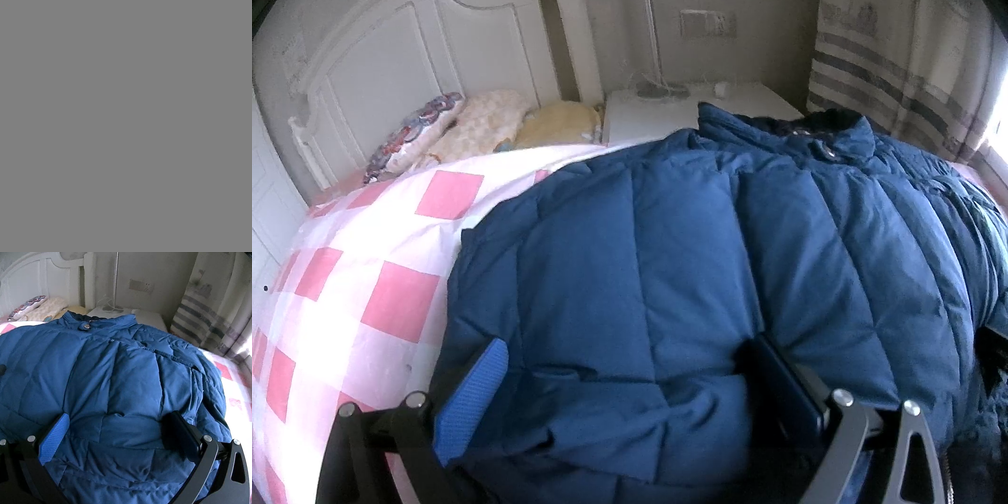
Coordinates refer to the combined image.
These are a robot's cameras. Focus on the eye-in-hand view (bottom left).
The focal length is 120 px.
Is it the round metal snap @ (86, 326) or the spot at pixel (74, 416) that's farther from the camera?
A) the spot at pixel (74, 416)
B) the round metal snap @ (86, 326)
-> B
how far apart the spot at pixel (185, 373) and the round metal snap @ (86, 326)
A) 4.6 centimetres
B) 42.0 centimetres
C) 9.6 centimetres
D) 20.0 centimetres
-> D
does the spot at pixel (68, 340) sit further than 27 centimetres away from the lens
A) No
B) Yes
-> A
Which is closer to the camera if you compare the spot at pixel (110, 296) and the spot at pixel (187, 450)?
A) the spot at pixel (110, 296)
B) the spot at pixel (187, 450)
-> B
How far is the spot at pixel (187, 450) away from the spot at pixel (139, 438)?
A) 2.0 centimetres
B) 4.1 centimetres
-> B
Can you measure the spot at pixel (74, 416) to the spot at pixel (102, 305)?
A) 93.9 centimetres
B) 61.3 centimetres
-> A
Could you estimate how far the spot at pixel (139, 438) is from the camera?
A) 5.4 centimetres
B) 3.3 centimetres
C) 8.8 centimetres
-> C
